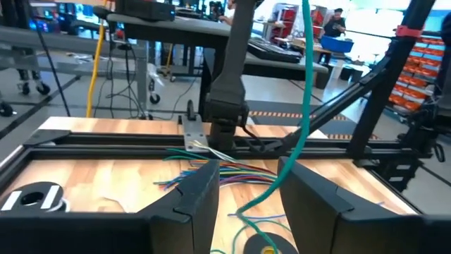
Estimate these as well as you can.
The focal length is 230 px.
Q1. In the tool frame, where vertically is the spool located at (35,198) compared with the gripper's line of pointing (inches)?
A1. Down: 5.4 in

Q2. Along the approach direction, how far must the gripper still advance to reach the spool located at (35,198) (inches)?
A2. 6.2 in

Q3. How big is the sideways gap from the hand to the spool located at (35,198), and which way (inches)?
A3. Left: 10.7 in

